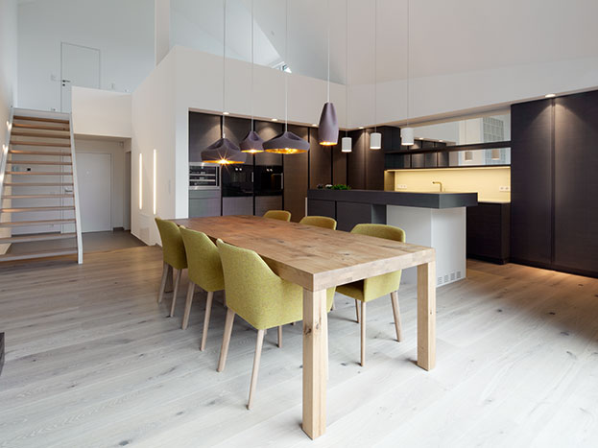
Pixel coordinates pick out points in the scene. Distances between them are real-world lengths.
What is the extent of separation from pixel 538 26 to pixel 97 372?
18.0ft

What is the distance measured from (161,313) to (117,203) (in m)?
6.75

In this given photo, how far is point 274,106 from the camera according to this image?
6193 millimetres

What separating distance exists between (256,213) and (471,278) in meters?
3.55

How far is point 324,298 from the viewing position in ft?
5.67

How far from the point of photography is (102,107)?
7381 mm

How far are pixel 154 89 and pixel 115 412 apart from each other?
19.2 feet

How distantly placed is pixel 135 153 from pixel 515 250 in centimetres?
721

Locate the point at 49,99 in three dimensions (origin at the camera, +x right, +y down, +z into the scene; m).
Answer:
(-5.80, -2.90, 8.33)

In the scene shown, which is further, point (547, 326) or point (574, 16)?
point (574, 16)

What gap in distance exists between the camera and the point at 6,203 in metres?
5.85

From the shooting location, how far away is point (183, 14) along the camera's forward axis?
33.2 feet

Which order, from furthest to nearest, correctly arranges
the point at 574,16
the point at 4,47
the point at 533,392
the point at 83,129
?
the point at 83,129
the point at 4,47
the point at 574,16
the point at 533,392

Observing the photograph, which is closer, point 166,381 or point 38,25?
point 166,381

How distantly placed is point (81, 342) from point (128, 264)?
258 centimetres

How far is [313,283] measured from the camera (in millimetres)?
1664

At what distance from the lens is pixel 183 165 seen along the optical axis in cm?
551

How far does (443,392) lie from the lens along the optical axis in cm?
198

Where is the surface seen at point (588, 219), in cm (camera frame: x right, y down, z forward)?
(348, -6, 434)

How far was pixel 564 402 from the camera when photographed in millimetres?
1888

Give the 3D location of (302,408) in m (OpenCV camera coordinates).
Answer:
(0.02, 0.92, 1.79)

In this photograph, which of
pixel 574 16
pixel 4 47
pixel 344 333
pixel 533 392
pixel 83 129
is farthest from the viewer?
pixel 83 129
